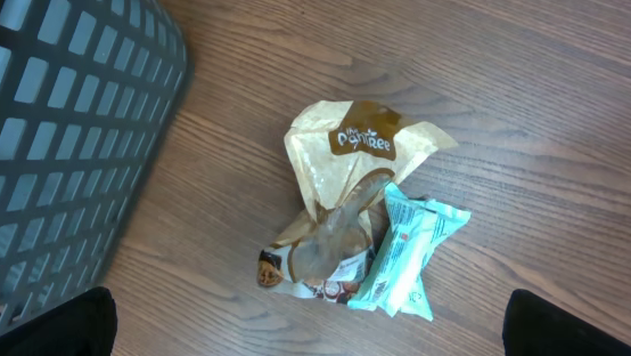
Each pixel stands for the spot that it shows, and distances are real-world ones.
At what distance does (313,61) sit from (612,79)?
286 millimetres

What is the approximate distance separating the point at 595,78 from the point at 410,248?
9.51 inches

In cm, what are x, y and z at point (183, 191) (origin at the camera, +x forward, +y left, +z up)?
(41.3, 14.8, -1.5)

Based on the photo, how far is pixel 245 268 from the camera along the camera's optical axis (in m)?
0.405

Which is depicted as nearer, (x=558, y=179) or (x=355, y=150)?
(x=355, y=150)

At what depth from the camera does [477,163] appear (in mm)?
371

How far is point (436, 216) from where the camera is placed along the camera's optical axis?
0.340 metres

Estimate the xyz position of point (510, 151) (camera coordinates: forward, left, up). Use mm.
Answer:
(366, -192, 26)

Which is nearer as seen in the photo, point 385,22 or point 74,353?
point 74,353

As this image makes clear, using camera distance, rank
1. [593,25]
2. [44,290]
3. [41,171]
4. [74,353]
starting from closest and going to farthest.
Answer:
1. [74,353]
2. [41,171]
3. [44,290]
4. [593,25]

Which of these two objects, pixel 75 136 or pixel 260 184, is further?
pixel 260 184

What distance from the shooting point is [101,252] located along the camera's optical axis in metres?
0.376

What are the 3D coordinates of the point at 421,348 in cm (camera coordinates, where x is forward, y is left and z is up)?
(38.2, -11.0, -17.6)

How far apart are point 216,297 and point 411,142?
10.55 inches

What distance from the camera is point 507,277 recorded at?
37.0cm

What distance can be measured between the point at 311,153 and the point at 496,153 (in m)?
0.193

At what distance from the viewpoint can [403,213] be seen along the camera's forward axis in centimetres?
34.0

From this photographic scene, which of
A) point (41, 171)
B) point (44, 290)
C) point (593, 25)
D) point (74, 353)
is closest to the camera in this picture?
point (74, 353)

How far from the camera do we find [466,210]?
373mm

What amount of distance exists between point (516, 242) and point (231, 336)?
1.037 feet

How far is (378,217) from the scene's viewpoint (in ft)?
1.249

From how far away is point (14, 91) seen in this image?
0.623 ft

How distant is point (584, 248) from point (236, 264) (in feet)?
1.153
